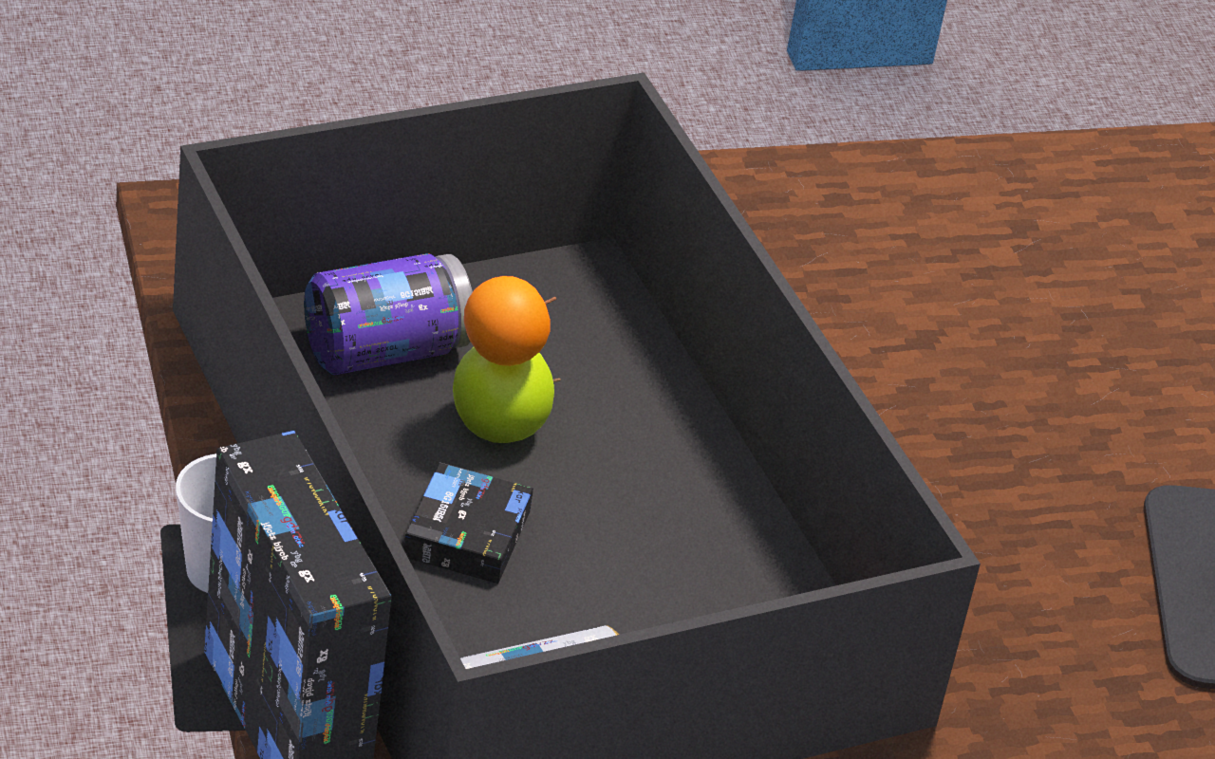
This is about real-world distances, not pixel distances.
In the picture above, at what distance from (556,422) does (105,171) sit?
5.827ft

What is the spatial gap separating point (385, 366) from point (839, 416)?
1.320ft

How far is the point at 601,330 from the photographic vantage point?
9.244ft

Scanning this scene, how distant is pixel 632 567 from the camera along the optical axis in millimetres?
2611

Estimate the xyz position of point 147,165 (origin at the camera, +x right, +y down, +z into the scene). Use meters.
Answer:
(-0.593, -0.276, 4.387)

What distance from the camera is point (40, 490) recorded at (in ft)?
12.850

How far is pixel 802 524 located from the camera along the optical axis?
2.661 meters

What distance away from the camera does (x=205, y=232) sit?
104.07 inches

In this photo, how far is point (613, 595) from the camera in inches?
101.81

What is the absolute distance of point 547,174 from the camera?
2.831 metres

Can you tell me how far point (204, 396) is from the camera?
2703mm

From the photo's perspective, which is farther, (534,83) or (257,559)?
(534,83)

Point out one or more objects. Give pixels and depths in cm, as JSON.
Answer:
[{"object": "jar", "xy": [386, 312], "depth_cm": 269.4}]

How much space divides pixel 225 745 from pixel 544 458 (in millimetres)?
1083

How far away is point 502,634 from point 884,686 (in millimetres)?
290

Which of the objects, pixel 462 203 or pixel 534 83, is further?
pixel 534 83

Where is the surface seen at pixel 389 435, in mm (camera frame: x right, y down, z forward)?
(-172, 44, 2691)

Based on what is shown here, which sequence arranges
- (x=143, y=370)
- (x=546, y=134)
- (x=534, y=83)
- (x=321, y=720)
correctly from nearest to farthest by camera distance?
(x=321, y=720) → (x=546, y=134) → (x=143, y=370) → (x=534, y=83)
